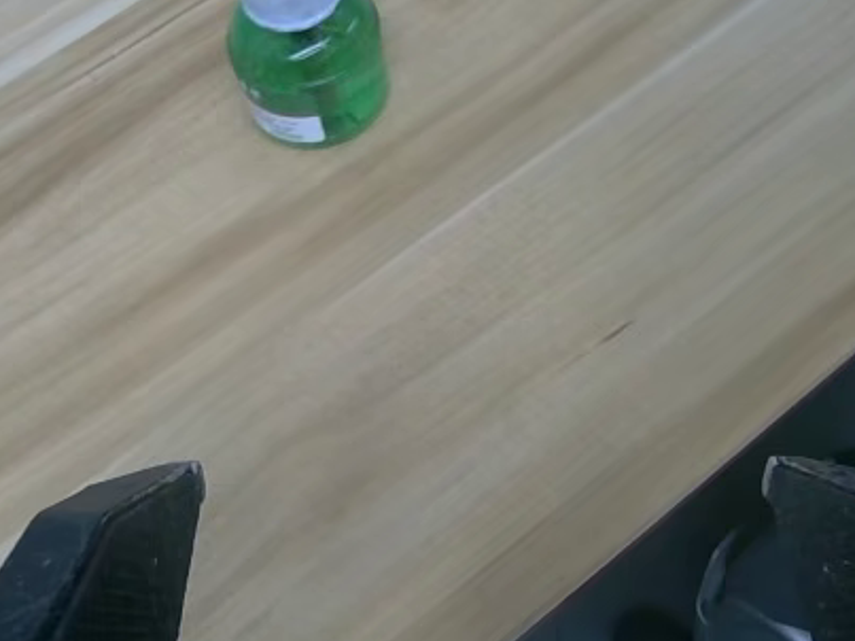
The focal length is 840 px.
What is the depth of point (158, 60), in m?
0.282
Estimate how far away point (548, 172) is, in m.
0.251
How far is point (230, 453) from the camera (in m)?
0.232
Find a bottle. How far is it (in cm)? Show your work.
Location: (304, 39)
Edge pixels: (230, 29), (378, 29)
Span in pixels = 378 − 230 = 148 px
Real span ≈ 4.2 cm
Depth = focal length × real span ÷ span in pixels = 840 × 4.2 ÷ 148 = 23.8 cm
